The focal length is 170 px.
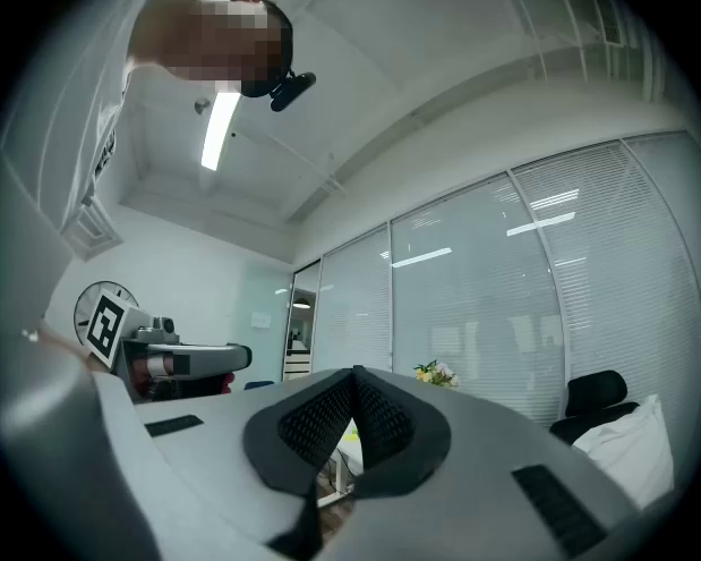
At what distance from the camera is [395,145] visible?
1849 millimetres

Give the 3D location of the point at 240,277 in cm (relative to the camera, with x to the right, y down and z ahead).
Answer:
(-164.2, -5.3, 231.2)

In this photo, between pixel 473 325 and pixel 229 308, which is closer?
pixel 473 325

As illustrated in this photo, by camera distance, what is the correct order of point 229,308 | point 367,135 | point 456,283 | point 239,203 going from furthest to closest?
point 239,203
point 229,308
point 367,135
point 456,283

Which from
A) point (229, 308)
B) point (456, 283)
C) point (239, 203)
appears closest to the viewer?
point (456, 283)

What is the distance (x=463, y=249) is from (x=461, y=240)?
72mm

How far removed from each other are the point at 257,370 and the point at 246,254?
5.778ft

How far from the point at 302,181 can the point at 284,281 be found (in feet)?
5.419

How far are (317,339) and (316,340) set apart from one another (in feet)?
0.101

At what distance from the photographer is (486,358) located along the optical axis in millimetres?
763

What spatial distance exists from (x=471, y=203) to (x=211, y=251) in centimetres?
309.2

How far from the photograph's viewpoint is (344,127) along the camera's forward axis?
172.8cm

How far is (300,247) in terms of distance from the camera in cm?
297.4

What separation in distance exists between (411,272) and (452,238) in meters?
0.396

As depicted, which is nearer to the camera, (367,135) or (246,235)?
(367,135)

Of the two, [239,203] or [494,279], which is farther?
[239,203]

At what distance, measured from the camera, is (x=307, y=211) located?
311.1 centimetres

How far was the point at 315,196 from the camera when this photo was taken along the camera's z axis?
9.139 feet

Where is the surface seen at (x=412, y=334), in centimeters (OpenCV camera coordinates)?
(44.4, 38.9, 114.8)

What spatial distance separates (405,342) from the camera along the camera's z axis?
1.168m

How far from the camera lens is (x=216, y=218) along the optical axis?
223.4 cm

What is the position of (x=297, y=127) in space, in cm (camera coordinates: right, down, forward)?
(-67.6, -193.0, 168.9)

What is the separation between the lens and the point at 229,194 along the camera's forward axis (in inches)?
95.67
